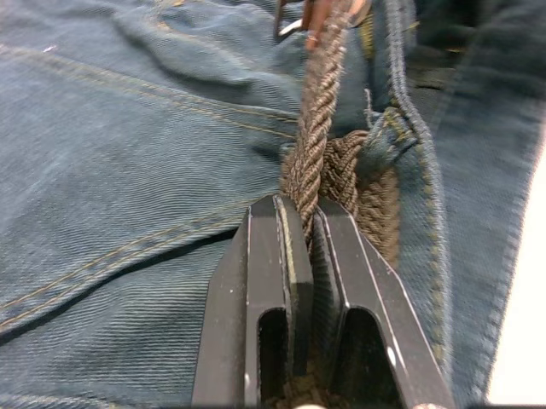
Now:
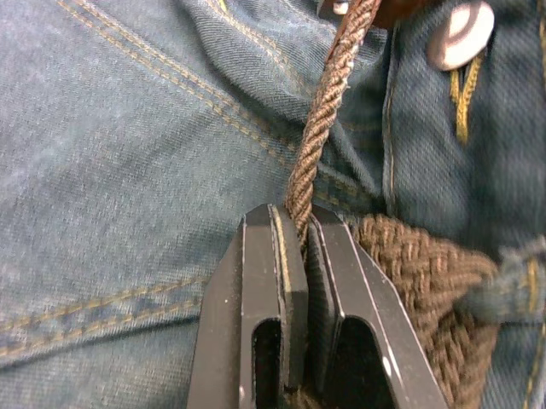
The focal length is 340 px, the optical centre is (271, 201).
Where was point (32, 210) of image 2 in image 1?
[54, 204]
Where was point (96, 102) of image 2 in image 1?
[82, 122]
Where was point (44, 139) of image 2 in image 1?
[48, 157]
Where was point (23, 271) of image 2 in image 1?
[56, 246]
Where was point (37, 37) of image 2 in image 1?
[23, 90]
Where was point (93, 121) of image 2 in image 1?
[82, 135]
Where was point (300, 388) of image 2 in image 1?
on the gripper
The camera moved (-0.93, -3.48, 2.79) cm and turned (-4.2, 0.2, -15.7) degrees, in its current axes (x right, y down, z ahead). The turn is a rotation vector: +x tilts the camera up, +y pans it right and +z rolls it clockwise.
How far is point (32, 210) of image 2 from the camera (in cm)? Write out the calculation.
Same point in image 1: (54, 204)
Lens distortion: small
Corrected for the turn = (54, 204) rotated by (4.2, -0.2, 15.7) degrees = (61, 120)
Shift in y = 120 - 210 = -90 px
Pixels from centre = 120 - 201 = -81 px
Depth = (focal length * move down - pixels from centre * move ahead) / shift = (340 * (-3.48) - (-81) * 2.79) / (-90) = (-1183.2 - (-225.99)) / (-90) = -957.21 / (-90) = 10.6 cm
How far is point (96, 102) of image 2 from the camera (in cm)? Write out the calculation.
Same point in image 1: (82, 122)
Lens distortion: small
Corrected for the turn = (82, 122) rotated by (4.2, -0.2, 15.7) degrees = (108, 45)
Shift in y = 45 - 102 = -57 px
Pixels from centre = 45 - 201 = -156 px
Depth = (focal length * move down - pixels from centre * move ahead) / shift = (340 * (-3.48) - (-156) * 2.79) / (-57) = (-1183.2 - (-435.24)) / (-57) = -747.96 / (-57) = 13.1 cm
